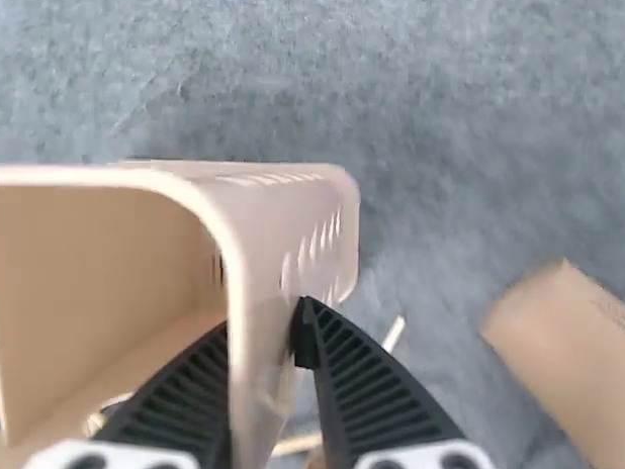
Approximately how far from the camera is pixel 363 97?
0.842 feet

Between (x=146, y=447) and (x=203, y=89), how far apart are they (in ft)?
0.74

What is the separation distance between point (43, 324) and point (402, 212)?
177 mm

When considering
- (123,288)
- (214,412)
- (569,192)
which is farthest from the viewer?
(569,192)

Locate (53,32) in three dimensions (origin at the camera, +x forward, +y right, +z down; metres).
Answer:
(0.273, -0.155, -0.120)

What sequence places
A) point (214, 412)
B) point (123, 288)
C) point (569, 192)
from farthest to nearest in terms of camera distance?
1. point (569, 192)
2. point (123, 288)
3. point (214, 412)

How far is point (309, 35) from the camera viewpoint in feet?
0.85

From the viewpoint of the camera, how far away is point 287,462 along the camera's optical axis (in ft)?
0.86

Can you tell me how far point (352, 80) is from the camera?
0.26 meters

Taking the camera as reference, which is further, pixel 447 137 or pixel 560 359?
pixel 447 137

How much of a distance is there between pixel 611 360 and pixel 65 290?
0.22m

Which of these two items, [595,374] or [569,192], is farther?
[569,192]

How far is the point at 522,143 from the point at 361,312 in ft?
0.41

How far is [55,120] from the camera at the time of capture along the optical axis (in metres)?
0.28

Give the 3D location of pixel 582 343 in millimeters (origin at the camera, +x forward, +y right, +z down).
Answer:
(203, 118, 48)

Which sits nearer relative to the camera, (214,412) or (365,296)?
(214,412)

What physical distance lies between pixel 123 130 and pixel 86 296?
12.8 cm

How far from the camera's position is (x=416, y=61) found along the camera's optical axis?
9.99 inches

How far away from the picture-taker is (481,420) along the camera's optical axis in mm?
254

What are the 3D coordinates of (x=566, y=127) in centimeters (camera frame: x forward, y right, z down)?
(24.7, 13.6, -5.7)

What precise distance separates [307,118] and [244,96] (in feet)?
0.13

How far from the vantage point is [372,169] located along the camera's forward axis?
0.26 metres

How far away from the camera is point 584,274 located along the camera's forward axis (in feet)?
0.76
